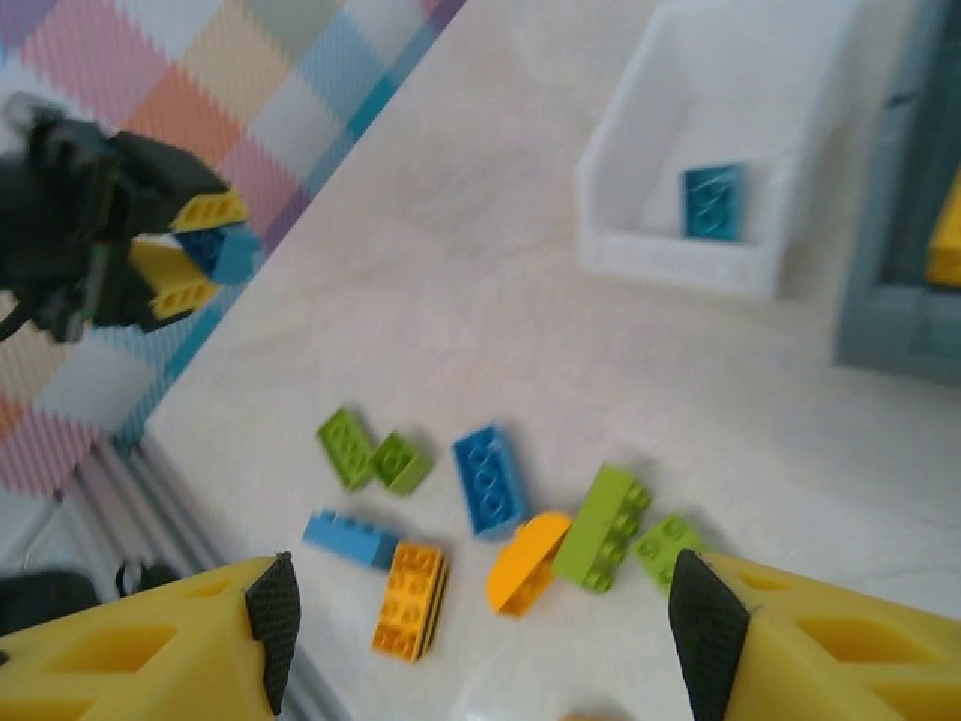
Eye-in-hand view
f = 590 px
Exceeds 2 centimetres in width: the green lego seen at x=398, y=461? yes
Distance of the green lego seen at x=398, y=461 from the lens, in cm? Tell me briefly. About 39.3 centimetres.
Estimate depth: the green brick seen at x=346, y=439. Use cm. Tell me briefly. Somewhere near 44.1 centimetres.
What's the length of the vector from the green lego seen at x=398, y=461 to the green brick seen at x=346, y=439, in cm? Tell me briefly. Roughly 6.7 centimetres in a straight line.
